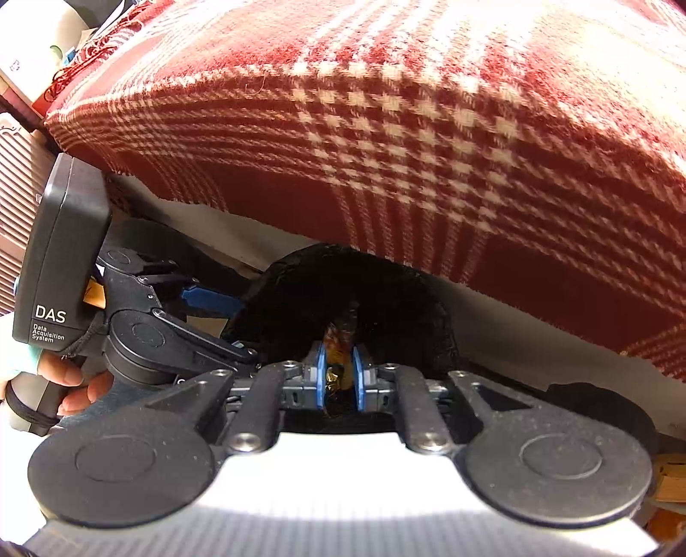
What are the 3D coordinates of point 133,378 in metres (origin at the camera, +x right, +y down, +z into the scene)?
(-0.097, 0.050, 0.122)

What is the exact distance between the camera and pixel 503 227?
121mm

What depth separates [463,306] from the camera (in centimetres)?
33.7

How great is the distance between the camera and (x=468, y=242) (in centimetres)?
14.8

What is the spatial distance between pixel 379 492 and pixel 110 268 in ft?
0.662

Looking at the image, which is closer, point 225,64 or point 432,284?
point 225,64

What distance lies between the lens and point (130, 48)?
9.40 inches

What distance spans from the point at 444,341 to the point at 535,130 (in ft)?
0.796

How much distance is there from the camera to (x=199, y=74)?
0.132 m

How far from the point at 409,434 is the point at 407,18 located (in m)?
0.139

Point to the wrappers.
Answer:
(337, 351)

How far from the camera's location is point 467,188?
11.4cm

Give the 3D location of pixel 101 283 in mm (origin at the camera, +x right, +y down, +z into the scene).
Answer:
(-137, 6, 147)

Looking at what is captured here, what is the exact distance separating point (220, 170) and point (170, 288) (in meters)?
0.093

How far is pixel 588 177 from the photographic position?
7.4cm

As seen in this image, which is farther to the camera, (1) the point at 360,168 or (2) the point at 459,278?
(2) the point at 459,278

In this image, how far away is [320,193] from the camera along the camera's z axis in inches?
7.07

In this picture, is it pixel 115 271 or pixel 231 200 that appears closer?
pixel 115 271
